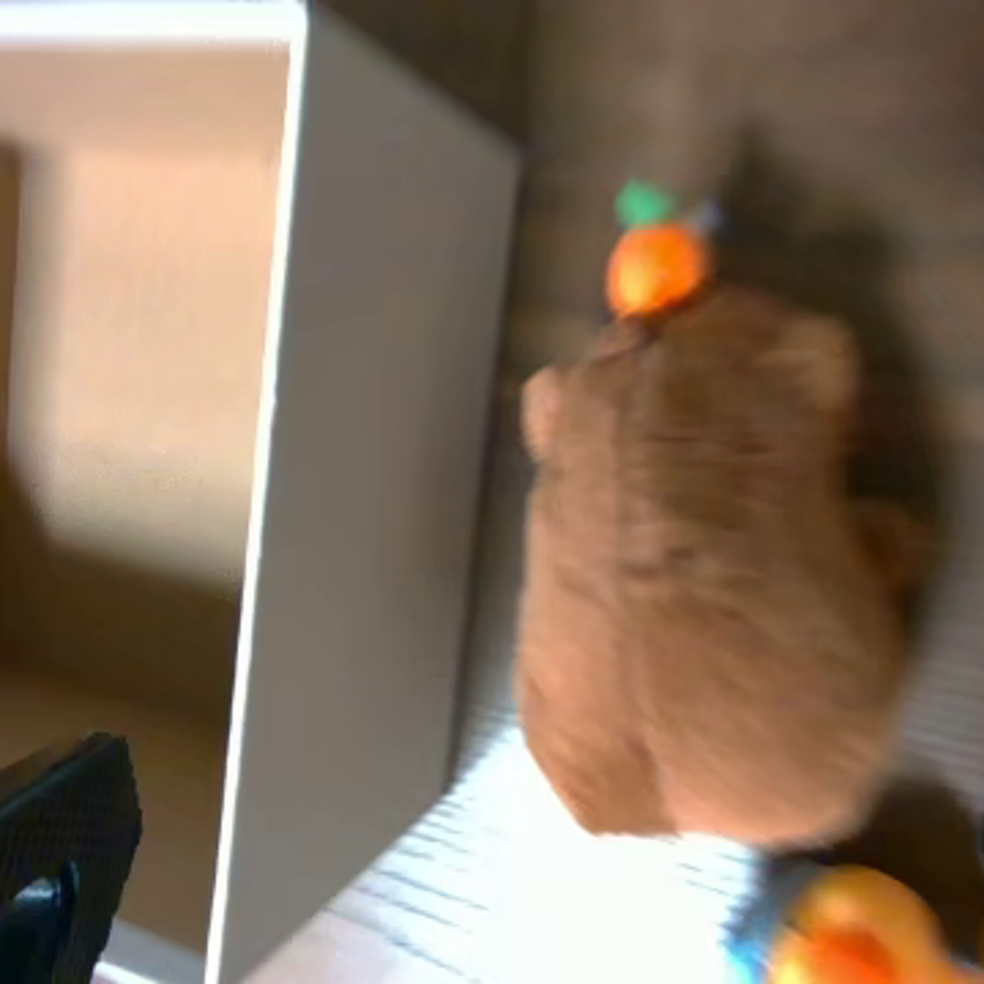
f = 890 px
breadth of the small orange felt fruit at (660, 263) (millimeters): 20
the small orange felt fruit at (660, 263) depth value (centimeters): 18
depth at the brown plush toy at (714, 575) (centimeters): 15
